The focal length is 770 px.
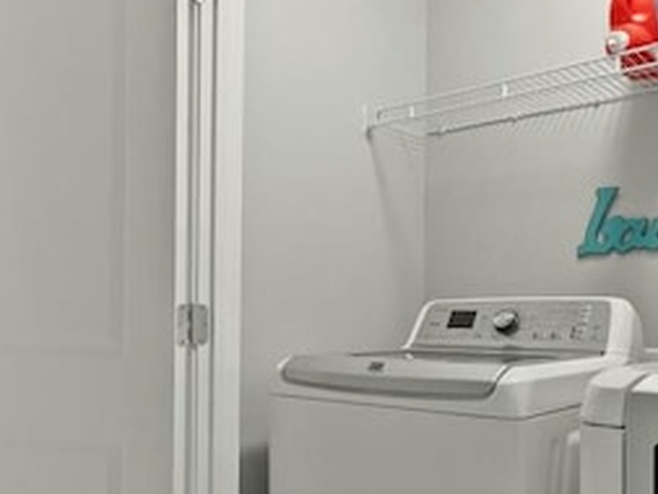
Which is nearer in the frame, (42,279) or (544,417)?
(544,417)

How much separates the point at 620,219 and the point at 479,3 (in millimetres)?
830

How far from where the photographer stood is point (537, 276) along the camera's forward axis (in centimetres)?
214

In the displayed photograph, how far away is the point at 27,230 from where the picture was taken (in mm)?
1757

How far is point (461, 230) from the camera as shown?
2.34 metres

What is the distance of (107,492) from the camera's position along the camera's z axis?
1.59 m

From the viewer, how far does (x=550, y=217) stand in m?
2.13

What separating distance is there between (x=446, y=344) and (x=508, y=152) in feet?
2.06

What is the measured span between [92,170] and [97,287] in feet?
0.80

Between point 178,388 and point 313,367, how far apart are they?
0.28m

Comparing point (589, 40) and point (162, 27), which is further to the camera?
point (589, 40)

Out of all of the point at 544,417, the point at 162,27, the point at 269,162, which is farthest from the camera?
the point at 269,162

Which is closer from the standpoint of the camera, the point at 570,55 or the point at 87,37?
the point at 87,37

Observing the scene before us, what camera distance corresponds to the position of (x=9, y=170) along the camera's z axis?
5.91ft

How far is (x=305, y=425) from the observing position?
162cm

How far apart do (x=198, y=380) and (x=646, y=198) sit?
3.95ft

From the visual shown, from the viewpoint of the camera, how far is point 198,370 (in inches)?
62.1

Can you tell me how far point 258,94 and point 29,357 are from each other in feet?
2.69

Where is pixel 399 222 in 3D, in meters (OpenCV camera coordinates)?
(0.22, -0.07, 2.34)

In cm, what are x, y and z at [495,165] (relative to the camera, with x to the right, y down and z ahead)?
(50, -24, 227)

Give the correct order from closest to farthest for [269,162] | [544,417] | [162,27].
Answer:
[544,417] < [162,27] < [269,162]

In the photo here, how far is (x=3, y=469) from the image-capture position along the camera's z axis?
174 cm

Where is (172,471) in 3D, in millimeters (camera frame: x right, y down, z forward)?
(-303, 447, 1519)
